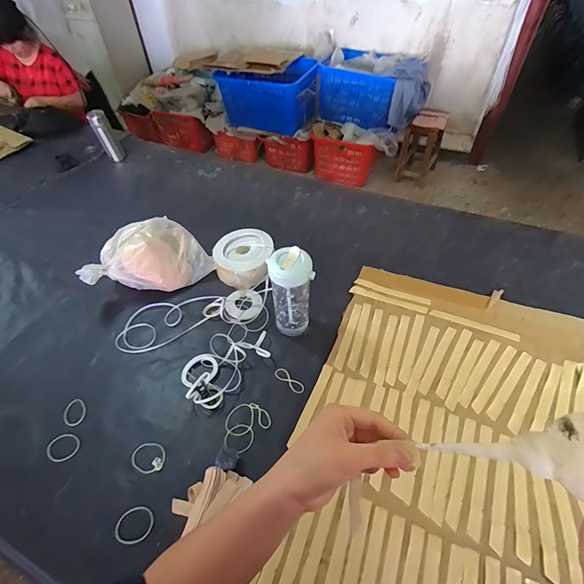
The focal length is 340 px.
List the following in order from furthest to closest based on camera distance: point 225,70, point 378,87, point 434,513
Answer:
1. point 225,70
2. point 378,87
3. point 434,513

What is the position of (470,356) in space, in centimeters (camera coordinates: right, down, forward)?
(37.9, 13.8, 73.1)

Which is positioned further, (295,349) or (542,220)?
(542,220)

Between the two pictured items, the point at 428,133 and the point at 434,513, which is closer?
the point at 434,513

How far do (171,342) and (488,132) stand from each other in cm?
255.7

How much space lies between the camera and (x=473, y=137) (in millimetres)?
2379

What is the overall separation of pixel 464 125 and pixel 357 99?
2.555 ft

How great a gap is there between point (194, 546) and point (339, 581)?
0.31m

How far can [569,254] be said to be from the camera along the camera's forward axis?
94.6 cm

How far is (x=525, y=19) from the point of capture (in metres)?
1.90

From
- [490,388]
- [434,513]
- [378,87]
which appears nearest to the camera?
[434,513]

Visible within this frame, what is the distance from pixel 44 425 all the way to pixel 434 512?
0.71 metres

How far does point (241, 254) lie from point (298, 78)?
1.83 m

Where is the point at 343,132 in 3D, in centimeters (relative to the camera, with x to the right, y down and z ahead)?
(33.4, -102.6, 222.3)

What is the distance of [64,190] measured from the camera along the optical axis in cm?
125.6

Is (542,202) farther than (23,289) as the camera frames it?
Yes

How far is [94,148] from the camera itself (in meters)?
1.39

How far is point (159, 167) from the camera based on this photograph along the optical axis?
4.368 ft

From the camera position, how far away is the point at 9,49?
68.95 inches

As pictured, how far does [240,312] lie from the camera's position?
2.741 ft

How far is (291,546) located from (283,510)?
0.31m

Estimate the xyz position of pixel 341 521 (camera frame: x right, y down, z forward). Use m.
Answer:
(0.078, 0.366, 0.548)

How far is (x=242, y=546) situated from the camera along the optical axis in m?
0.30
